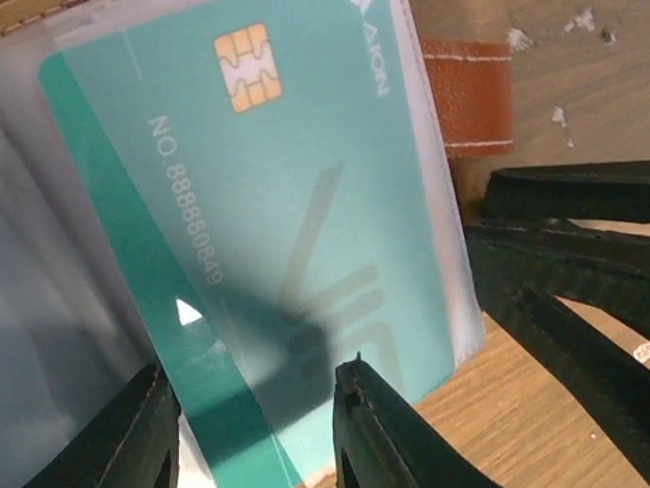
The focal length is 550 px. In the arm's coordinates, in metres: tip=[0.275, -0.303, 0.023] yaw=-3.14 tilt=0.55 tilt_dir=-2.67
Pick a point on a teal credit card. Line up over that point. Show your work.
Teal credit card: at (236, 127)
Where the gripper would land: (256, 396)
Error right in the image ≈ -0.005 m
Error up in the image ≈ 0.047 m
Image right, in the arm's axes = (cos(yaw), sin(yaw)) = (cos(-3.14), sin(-3.14)) = (-1.000, -0.002)
Image up, in the arm's axes = (-sin(yaw), cos(yaw)) = (0.002, -1.000)
Move = error right × image right + error up × image up = -0.005 × (-1.000, -0.002) + 0.047 × (0.002, -1.000) = (0.005, -0.047) m
Target = tip + move = (0.275, -0.303) + (0.005, -0.047) = (0.280, -0.350) m
Distance to move = √(0.005² + (-0.047)²) = 0.047 m
Already lined up (within 0.02 m)? 0.047 ≥ 0.02, so no
